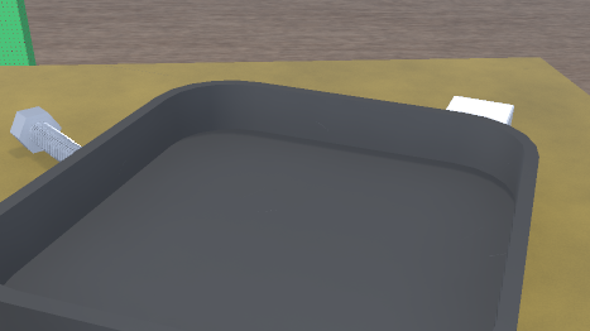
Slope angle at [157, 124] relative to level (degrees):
90
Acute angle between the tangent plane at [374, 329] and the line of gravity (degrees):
90
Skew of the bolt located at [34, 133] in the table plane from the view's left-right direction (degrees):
49
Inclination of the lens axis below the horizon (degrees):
26
